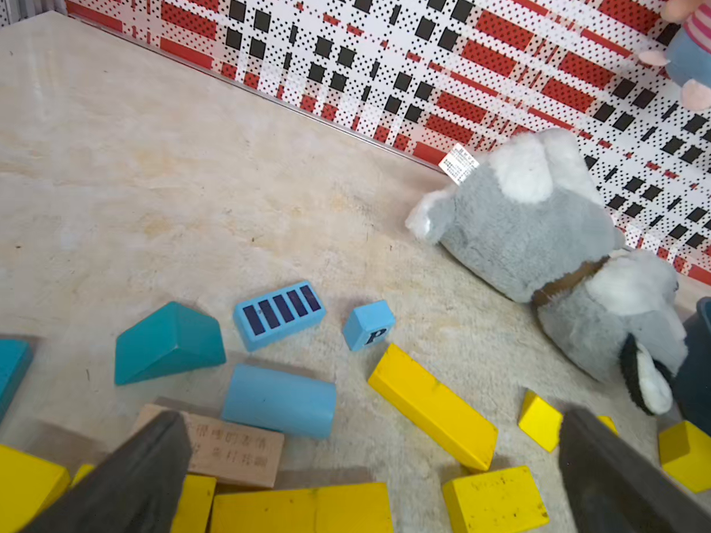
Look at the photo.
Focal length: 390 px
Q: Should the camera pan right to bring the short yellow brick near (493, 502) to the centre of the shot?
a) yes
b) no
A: a
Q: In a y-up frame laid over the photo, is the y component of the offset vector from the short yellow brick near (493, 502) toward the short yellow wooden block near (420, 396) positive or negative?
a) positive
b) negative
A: a
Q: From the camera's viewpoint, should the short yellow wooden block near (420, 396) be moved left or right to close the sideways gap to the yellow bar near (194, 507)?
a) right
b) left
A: b
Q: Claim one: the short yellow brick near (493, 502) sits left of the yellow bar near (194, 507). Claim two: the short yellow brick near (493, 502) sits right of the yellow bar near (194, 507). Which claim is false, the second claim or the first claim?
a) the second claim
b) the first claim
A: b
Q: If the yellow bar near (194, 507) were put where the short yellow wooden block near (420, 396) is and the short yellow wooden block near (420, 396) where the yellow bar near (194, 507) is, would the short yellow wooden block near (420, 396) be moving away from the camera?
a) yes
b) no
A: b
